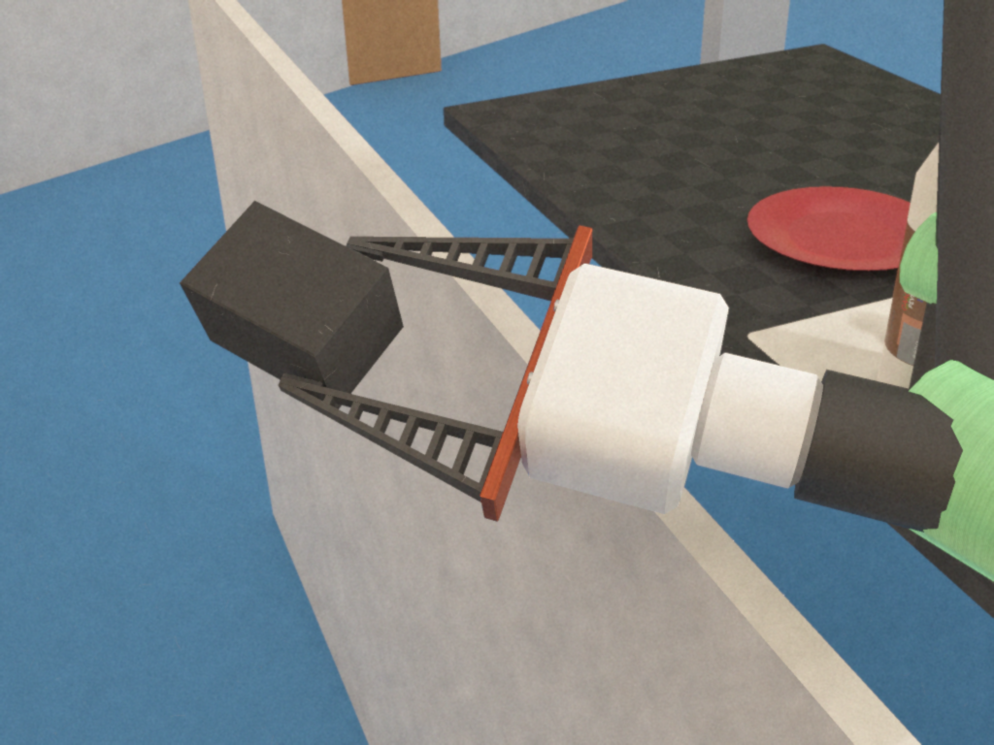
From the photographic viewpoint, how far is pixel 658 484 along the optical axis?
1.357 feet

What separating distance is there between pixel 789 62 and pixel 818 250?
627 mm

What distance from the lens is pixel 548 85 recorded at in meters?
3.48

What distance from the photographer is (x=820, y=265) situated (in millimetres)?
1145

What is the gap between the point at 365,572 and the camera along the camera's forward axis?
1.16 m

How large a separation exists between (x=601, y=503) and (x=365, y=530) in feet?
1.98

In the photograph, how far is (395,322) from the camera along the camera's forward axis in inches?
18.98

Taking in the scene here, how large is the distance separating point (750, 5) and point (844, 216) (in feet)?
3.81

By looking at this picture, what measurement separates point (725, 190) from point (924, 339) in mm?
519

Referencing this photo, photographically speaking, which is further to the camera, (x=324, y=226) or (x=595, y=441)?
(x=324, y=226)

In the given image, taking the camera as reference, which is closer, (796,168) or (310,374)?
(310,374)

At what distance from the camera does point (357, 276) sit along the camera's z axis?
17.77 inches

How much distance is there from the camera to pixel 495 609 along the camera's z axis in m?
0.75

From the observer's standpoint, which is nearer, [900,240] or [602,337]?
[602,337]

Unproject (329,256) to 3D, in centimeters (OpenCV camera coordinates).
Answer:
(-6.7, -4.7, 45.7)

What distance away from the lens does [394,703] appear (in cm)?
118.0

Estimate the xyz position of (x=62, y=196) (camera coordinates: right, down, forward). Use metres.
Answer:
(-1.089, -0.442, 2.856)

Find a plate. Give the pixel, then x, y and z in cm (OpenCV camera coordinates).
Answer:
(833, 226), at (35.7, -15.5, 121.0)
